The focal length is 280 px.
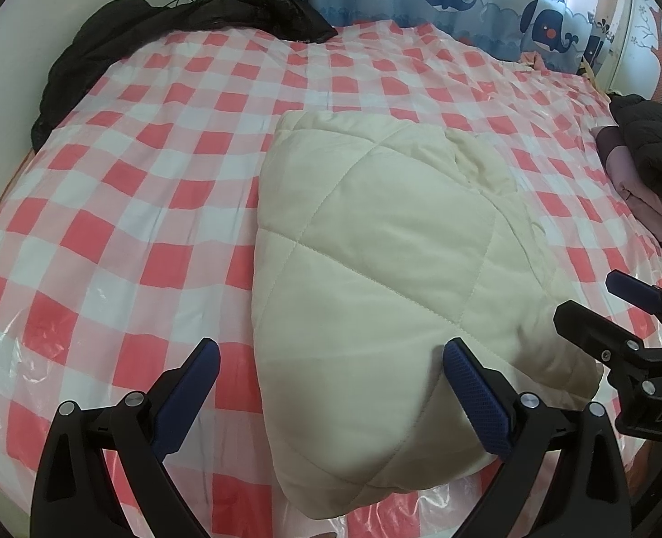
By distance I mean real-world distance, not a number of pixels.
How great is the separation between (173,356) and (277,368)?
148mm

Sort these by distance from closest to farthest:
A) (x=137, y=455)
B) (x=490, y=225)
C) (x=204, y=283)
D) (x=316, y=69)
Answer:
1. (x=137, y=455)
2. (x=490, y=225)
3. (x=204, y=283)
4. (x=316, y=69)

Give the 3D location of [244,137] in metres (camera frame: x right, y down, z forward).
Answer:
(-0.138, -0.209, 0.391)

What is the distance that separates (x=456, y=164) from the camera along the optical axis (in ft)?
0.62

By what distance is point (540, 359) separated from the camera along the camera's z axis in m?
0.12

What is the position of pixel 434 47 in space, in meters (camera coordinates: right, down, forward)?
(0.301, -0.637, 0.570)

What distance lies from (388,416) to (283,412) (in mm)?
49

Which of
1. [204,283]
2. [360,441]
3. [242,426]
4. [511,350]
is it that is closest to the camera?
[360,441]

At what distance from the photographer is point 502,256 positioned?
0.14 m

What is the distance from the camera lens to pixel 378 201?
0.14 meters

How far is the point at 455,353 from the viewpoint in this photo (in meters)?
0.10

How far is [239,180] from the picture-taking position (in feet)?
1.13

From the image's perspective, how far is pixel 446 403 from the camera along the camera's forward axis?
0.334 feet

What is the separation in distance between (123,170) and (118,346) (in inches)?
9.44

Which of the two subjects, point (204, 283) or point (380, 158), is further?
point (204, 283)

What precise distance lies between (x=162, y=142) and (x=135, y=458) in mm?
446

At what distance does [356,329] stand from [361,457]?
0.06 meters

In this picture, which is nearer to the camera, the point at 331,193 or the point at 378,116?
the point at 331,193

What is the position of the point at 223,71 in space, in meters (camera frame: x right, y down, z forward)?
(-0.219, -0.403, 0.431)

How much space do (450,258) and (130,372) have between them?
27.0 centimetres

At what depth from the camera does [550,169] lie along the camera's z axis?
386mm

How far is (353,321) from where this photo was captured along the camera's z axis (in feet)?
0.40

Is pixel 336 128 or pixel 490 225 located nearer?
pixel 490 225
